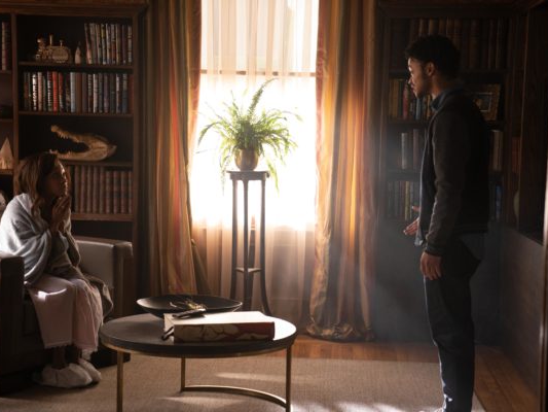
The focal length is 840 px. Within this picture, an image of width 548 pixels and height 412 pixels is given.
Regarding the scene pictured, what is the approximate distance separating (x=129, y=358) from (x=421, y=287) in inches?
68.6

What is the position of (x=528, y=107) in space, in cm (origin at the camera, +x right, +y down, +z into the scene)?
(130, -50, 432)

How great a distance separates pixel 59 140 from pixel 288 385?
101 inches

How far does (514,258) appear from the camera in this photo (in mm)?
4391

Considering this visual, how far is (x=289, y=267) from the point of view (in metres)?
5.06

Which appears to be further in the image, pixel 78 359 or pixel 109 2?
pixel 109 2

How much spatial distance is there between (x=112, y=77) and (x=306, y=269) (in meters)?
1.62

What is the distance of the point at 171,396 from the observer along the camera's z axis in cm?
367

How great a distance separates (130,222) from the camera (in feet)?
17.4

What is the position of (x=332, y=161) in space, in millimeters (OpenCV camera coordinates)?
(338, -258, 4869)

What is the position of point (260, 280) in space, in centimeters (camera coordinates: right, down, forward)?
(-8, 43, 485)

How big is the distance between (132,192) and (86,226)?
50cm

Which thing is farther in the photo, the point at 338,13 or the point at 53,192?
the point at 338,13

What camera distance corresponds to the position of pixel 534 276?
3953 millimetres

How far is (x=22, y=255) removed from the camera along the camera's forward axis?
3825mm

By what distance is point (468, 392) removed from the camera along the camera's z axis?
3138 millimetres

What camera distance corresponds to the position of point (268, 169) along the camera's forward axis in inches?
193

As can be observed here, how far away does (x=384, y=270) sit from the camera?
493cm

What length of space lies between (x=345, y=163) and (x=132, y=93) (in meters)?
1.31

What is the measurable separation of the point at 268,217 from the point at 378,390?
1.51 m

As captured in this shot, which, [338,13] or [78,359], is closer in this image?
[78,359]
